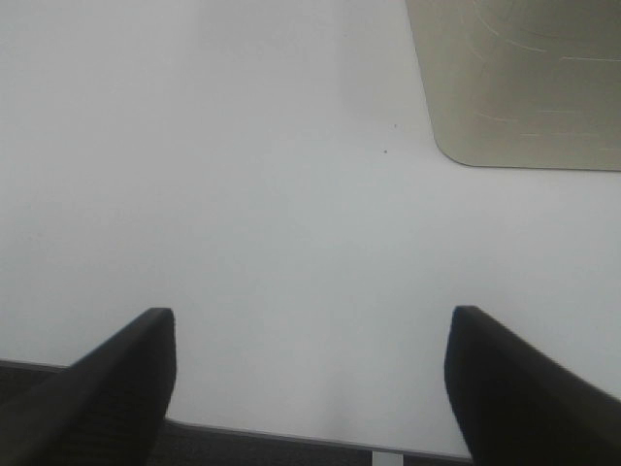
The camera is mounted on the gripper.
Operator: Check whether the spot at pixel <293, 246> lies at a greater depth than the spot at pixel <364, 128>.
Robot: No.
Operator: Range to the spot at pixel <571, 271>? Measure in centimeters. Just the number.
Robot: 37.4
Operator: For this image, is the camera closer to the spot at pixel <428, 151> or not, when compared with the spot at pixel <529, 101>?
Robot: No.
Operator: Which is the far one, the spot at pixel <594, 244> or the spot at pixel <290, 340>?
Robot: spot at pixel <594, 244>
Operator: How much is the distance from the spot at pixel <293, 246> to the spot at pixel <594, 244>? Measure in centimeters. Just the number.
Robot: 23.9
